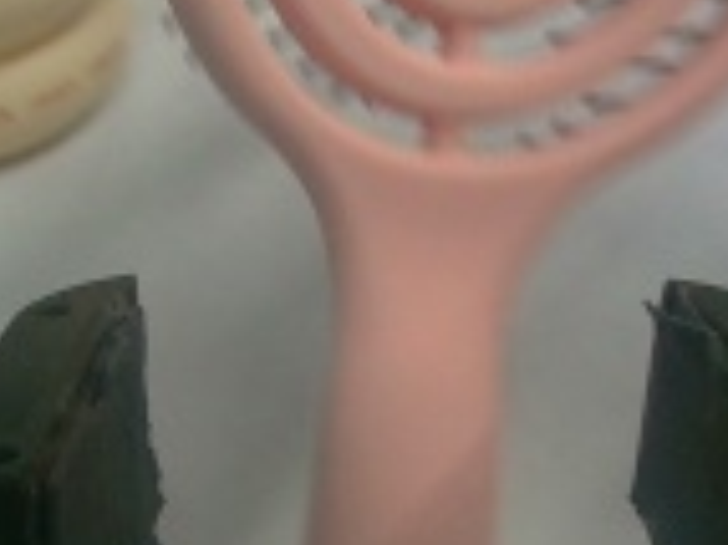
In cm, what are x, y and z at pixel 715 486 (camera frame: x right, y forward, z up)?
(2.9, 9.3, -1.8)

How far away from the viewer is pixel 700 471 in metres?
0.096

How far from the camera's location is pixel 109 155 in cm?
30.0

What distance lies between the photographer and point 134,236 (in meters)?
0.280

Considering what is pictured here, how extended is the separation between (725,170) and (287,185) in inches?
4.95

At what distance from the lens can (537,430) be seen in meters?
0.252

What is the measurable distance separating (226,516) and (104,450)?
0.484 ft

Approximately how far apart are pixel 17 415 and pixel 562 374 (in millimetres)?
199

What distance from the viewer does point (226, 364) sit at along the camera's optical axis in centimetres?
25.5

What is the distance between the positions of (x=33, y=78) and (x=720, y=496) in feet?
0.740

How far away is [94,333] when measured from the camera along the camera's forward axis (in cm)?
9.2

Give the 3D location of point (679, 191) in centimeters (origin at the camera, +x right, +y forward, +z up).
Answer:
(8.7, 31.5, 2.2)

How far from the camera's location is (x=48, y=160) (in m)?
0.296

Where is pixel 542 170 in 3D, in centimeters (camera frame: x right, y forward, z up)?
(2.0, 13.1, 1.2)

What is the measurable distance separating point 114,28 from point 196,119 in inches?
1.32

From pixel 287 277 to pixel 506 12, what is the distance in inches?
6.28

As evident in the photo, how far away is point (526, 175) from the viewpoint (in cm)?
13.1

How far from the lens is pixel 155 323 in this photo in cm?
26.1
